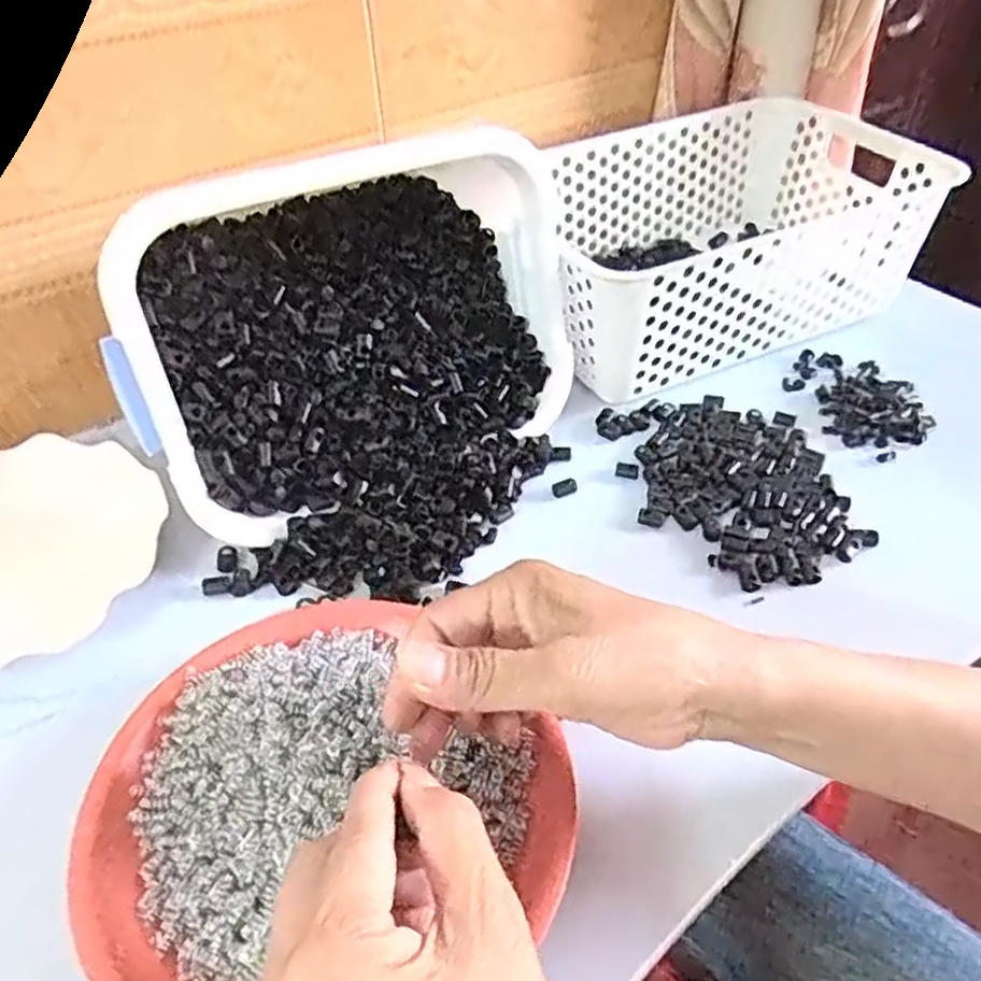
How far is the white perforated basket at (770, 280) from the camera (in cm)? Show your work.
Edges: (559, 275), (970, 175)
Real span ≈ 33.6 cm
Span in the image = √((970 − 559)² + (275 − 175)²) = 423 px
Focal length ≈ 760 px
Depth = focal length × real span ÷ span in the image = 760 × 33.6 ÷ 423 = 60.4 cm
